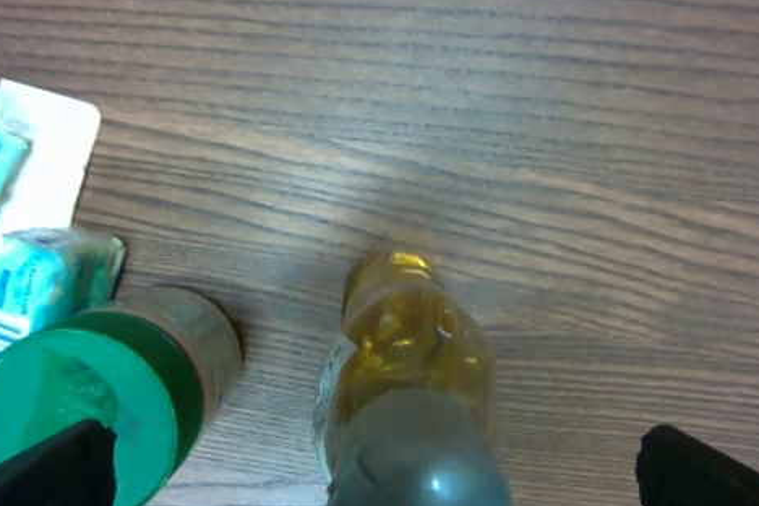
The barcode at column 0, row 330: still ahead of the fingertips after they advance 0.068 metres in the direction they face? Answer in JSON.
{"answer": true}
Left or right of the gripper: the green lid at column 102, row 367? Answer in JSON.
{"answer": "left"}
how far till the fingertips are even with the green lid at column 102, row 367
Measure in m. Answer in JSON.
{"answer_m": 0.060}
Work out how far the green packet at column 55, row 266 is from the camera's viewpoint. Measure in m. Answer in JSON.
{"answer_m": 0.192}
